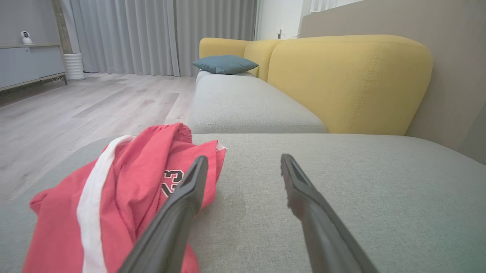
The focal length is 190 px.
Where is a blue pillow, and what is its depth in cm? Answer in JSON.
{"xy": [223, 63], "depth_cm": 166.1}
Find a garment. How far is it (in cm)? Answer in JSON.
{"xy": [114, 196], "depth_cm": 17.9}
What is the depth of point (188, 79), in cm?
326.5
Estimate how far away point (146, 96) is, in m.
2.075
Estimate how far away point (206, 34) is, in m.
3.280
